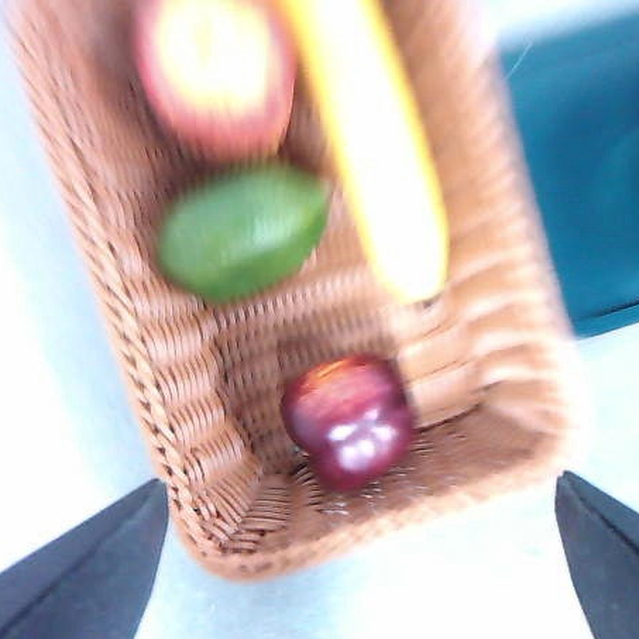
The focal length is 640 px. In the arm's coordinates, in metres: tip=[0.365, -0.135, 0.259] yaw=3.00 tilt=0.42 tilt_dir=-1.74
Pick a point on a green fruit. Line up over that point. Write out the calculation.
Green fruit: pixel (243, 232)
Going straight down, the gripper lands at: (363, 425)
Offset right in the image ≈ -0.054 m
Offset up in the image ≈ 0.089 m
Image right, in the arm's axes = (cos(yaw), sin(yaw)) = (cos(3.00), sin(3.00)) = (-0.990, 0.141)
Image up, in the arm's axes = (-sin(yaw), cos(yaw)) = (-0.141, -0.990)
Move = offset right × image right + offset up × image up = -0.054 × (-0.990, 0.141) + 0.089 × (-0.141, -0.990) = (0.041, -0.096) m
Target = tip + move = (0.365, -0.135) + (0.041, -0.096) = (0.406, -0.231) m
Length of the move = √(0.041² + (-0.096)²) = 0.104 m
Lined up to begin with (within 0.02 m)? 0.104 ≥ 0.02, so no
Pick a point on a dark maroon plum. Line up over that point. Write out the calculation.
Dark maroon plum: pixel (346, 412)
Going straight down, the gripper lands at: (363, 425)
Offset right in the image ≈ -0.008 m
Offset up in the image ≈ 0.006 m
Image right, in the arm's axes = (cos(yaw), sin(yaw)) = (cos(3.00), sin(3.00)) = (-0.990, 0.141)
Image up, in the arm's axes = (-sin(yaw), cos(yaw)) = (-0.141, -0.990)
Move = offset right × image right + offset up × image up = -0.008 × (-0.990, 0.141) + 0.006 × (-0.141, -0.990) = (0.007, -0.007) m
Target = tip + move = (0.365, -0.135) + (0.007, -0.007) = (0.372, -0.142) m
Length of the move = √(0.007² + (-0.007)²) = 0.010 m
Lined up to begin with (within 0.02 m)? 0.010 < 0.02, so yes
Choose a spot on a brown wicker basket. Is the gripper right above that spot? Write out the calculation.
Brown wicker basket: pixel (477, 353)
Going straight down, the gripper lands at: (363, 425)
Offset right in the image ≈ 0.061 m
Offset up in the image ≈ 0.035 m
Image right, in the arm's axes = (cos(yaw), sin(yaw)) = (cos(3.00), sin(3.00)) = (-0.990, 0.141)
Image up, in the arm's axes = (-sin(yaw), cos(yaw)) = (-0.141, -0.990)
Move = offset right × image right + offset up × image up = 0.061 × (-0.990, 0.141) + 0.035 × (-0.141, -0.990) = (-0.065, -0.026) m
Target = tip + move = (0.365, -0.135) + (-0.065, -0.026) = (0.300, -0.161) m
Length of the move = √((-0.065)² + (-0.026)²) = 0.070 m
Lined up (within 0.02 m)? 0.070 ≥ 0.02, so no
